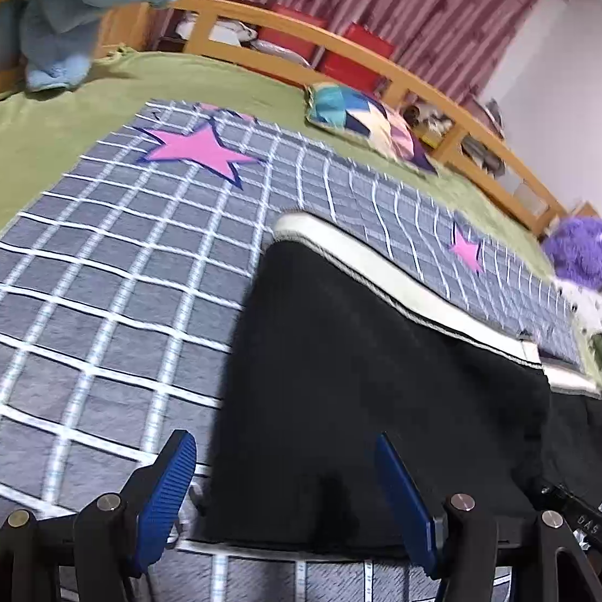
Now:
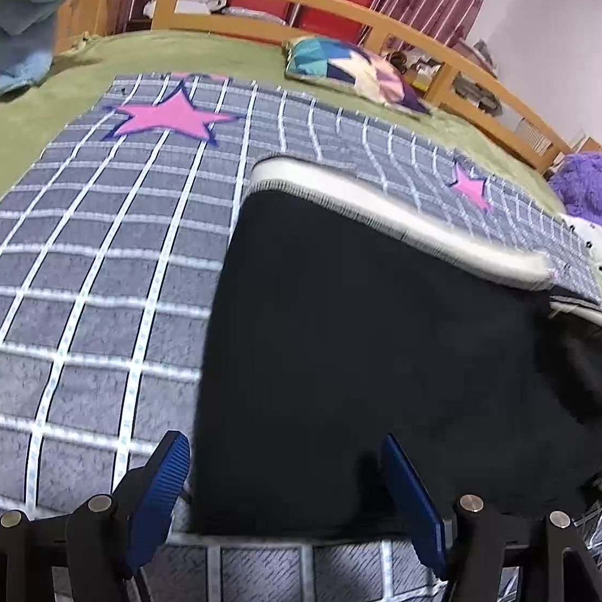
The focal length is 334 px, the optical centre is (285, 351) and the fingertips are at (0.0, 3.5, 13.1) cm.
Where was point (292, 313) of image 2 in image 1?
[306, 360]
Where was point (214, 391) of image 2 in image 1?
[231, 417]
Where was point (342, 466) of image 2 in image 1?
[340, 494]
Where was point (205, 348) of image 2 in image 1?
[225, 381]
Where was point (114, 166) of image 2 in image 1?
[145, 192]
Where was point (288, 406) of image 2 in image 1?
[298, 439]
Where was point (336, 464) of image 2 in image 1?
[335, 492]
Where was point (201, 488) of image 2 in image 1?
[212, 500]
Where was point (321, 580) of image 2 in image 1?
[311, 591]
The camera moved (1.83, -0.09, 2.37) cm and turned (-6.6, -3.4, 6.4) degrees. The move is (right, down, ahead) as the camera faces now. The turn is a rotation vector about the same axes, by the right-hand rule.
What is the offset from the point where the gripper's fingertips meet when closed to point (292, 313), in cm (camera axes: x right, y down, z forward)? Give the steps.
In image 1: (306, 360)
Lens distortion: small
With the camera's turn undone = (306, 360) rotated by (6.6, 3.4, -6.4) degrees = (325, 318)
Parallax in x = 325 - 292 = 33 px
Pixels from centre = 325 - 285 = 40 px
Depth = (focal length · move right - pixels from centre · move ahead) / parallax = (334 · 1.83 - 40 · 2.37) / 33 = (611.22 - 94.8) / 33 = 516.42 / 33 = 15.6 cm
Right of the camera = (x - centre x) · depth / focal length = (292 - 285) · 15.6 / 334 = 0.3 cm
Down from the camera = (y - centre y) · depth / focal length = (313 - 351) · 15.6 / 334 = -1.8 cm
From the fingertips = (right, down, depth) - fingertips = (0.3, -1.8, 15.6) - (0.0, 3.5, 13.1) = (0.3, -5.3, 2.5) cm
Between the fingers? no
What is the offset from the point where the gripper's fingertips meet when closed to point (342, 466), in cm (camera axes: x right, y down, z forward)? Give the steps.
In image 1: (340, 494)
Lens distortion: too large to triangulate
Depth by eye ≈ 13.4 cm
Right of the camera ≈ 2.4 cm
Down from the camera ≈ 4.9 cm
From the fingertips = (right, down, depth) - fingertips = (2.4, 4.9, 13.4) - (0.0, 3.5, 13.1) = (2.4, 1.4, 0.3) cm
Between the fingers? maybe
